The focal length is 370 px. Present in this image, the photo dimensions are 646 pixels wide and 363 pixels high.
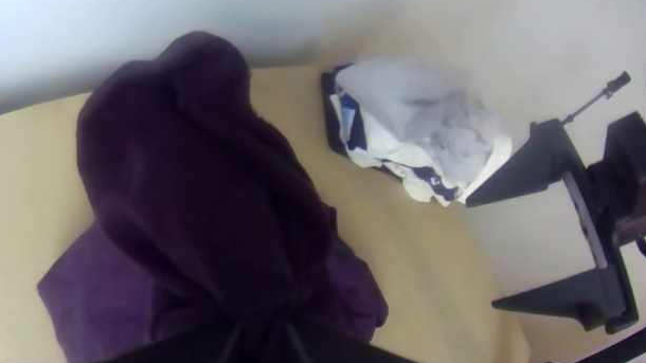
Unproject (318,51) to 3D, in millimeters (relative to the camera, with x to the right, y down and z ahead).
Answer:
(-3, -328, 881)

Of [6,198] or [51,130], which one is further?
[51,130]

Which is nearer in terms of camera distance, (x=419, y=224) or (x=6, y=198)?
(x=6, y=198)

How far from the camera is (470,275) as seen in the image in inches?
24.96

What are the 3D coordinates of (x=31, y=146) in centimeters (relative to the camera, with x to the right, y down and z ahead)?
(-26.4, -4.2, 25.8)

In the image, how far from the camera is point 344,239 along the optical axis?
0.455 m

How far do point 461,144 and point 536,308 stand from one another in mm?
334

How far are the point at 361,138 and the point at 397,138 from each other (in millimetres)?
55

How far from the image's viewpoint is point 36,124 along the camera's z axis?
272 mm

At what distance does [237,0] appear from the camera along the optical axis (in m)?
0.529

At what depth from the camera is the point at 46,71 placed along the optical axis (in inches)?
14.30

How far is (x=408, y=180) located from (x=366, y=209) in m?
0.125

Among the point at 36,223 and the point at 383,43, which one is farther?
the point at 383,43

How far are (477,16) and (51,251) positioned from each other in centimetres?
117.4

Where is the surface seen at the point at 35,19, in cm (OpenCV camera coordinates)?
(-31.3, -20.3, 29.2)

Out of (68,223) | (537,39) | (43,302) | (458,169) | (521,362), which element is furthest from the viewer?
(537,39)

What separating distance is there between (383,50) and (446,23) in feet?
0.722

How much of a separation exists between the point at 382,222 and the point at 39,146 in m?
0.449

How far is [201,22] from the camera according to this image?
519mm

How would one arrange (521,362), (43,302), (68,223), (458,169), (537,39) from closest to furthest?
1. (43,302)
2. (68,223)
3. (458,169)
4. (521,362)
5. (537,39)

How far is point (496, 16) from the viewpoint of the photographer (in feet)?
3.158

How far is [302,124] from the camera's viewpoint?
53.4 centimetres

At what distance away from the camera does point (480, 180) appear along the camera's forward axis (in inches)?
22.66
